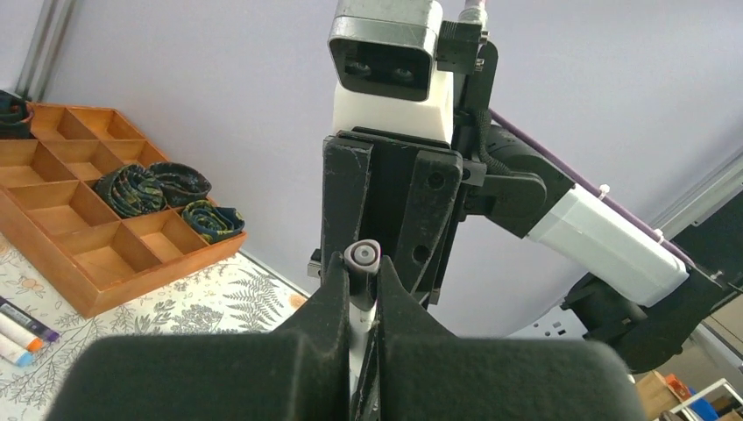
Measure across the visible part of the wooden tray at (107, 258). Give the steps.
Actual span ≈ 27.1 cm
Edges: (24, 139), (170, 281)
Apparent span = sqrt((170 - 24)^2 + (281 - 139)^2) = 204 px
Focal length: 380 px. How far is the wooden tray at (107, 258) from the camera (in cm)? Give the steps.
Depth = focal length * actual span / apparent span = 380 * 27.1 / 204 = 50.5 cm
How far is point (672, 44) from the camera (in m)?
0.57
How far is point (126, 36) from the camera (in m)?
0.64
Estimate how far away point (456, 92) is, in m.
0.23
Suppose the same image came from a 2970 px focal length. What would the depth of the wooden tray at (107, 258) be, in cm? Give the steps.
Depth = focal length * actual span / apparent span = 2970 * 27.1 / 204 = 394.5 cm
